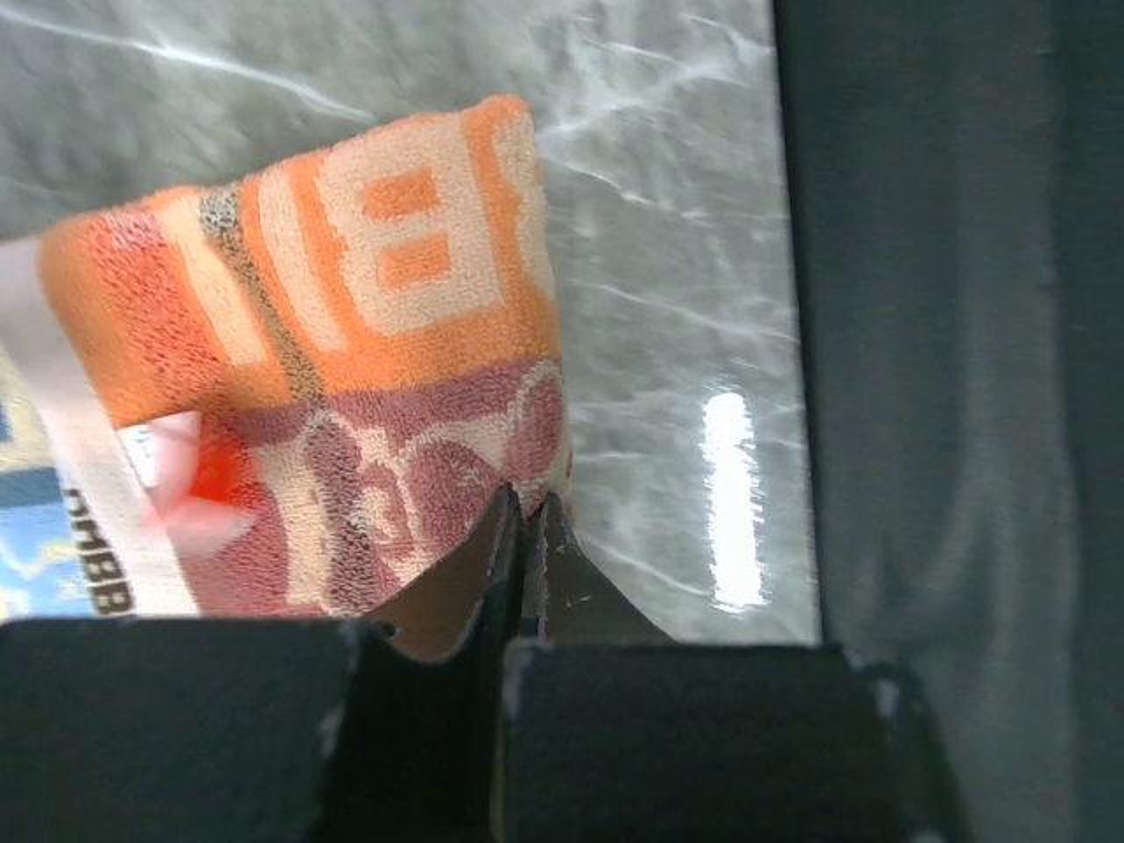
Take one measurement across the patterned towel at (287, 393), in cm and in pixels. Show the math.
Real span ≈ 12.9 cm
Edges: (58, 463), (556, 313)
Span in the image = √((556 - 58)² + (463 - 313)²) = 520 px
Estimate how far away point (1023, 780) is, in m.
0.191
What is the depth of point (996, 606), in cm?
18.5
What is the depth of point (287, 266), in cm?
15.4
